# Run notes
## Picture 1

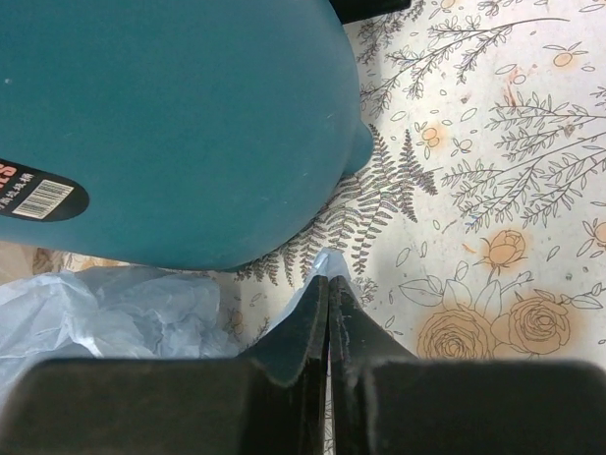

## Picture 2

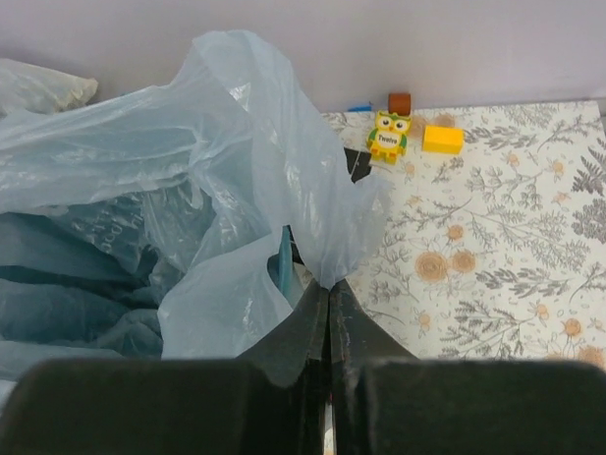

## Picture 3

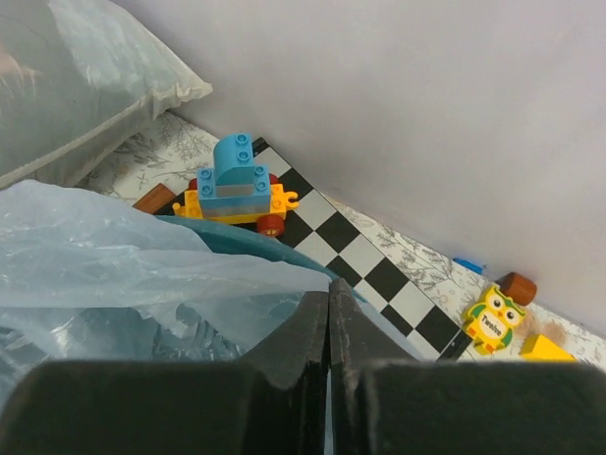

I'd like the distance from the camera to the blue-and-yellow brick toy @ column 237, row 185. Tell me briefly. It's 14.2 inches away.
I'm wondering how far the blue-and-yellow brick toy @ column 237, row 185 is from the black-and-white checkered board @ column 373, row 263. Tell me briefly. 6.6 inches or so.
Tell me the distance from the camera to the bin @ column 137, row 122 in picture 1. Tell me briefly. Close to 6.0 inches.
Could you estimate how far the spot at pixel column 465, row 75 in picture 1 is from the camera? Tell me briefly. It's about 9.8 inches away.
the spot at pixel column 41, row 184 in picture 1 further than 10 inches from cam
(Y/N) N
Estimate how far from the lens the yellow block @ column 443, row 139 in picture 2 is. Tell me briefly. Close to 21.7 inches.
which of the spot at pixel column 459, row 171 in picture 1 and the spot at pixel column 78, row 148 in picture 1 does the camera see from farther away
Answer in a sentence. It would be the spot at pixel column 459, row 171 in picture 1.
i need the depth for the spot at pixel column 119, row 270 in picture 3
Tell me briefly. Around 6.2 inches.
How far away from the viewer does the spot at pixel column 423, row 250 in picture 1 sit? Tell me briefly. Its depth is about 9.2 inches.
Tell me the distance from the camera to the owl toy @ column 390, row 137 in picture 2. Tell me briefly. Depth: 22.4 inches.
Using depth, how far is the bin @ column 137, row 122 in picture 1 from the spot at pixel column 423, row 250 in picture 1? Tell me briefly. Roughly 6.2 inches in a straight line.
